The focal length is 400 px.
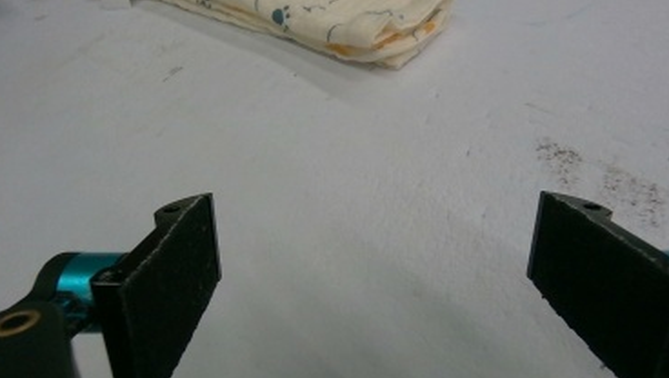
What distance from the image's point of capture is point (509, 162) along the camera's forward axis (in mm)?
167

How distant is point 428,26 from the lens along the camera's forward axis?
22.2 centimetres

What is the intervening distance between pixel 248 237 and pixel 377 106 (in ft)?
0.306

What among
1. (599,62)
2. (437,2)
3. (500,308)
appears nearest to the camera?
(500,308)

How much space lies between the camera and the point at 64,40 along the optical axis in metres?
0.306

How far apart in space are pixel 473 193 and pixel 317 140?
3.01 inches

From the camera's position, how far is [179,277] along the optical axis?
0.080 metres

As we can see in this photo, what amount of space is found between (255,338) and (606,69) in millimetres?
204

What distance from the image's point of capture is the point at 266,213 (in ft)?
0.553

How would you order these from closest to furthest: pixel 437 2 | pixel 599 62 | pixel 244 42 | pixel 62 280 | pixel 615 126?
pixel 62 280, pixel 615 126, pixel 599 62, pixel 437 2, pixel 244 42

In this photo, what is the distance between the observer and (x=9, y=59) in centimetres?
30.1

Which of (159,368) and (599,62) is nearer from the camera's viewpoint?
(159,368)

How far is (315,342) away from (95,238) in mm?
113

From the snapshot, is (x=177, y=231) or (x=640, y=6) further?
(x=640, y=6)

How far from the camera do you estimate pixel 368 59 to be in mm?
212

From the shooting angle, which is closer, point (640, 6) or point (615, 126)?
point (615, 126)

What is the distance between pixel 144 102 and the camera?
0.236m

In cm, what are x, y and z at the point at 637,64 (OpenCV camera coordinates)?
(14.8, -6.1, 19.4)

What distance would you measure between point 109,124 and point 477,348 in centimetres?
22.1

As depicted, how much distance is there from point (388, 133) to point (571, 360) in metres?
0.115

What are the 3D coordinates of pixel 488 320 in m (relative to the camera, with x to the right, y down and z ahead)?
(0.050, 0.043, 0.127)

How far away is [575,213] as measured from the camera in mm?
85

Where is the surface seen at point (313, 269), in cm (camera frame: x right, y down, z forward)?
(-0.8, 3.1, 14.9)
